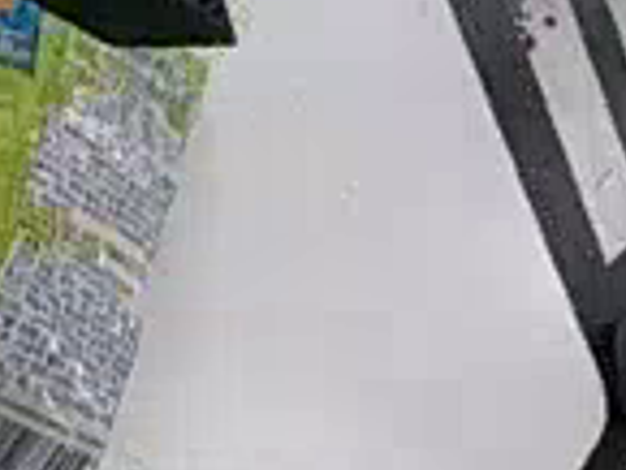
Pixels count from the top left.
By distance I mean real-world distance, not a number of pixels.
(1) What's the as-the-crow-flies distance from the spot at (619, 420) to the spot at (377, 286)?
Solution: Roughly 196.5 centimetres
(2) What is the depth value of the spot at (507, 88)?
Solution: Roughly 231.0 centimetres
(3) So how far away from us is the spot at (602, 153) in this picture?
Solution: Roughly 263.2 centimetres
(4) For this image, determine the depth of the spot at (572, 454).
Solution: Roughly 60.2 centimetres
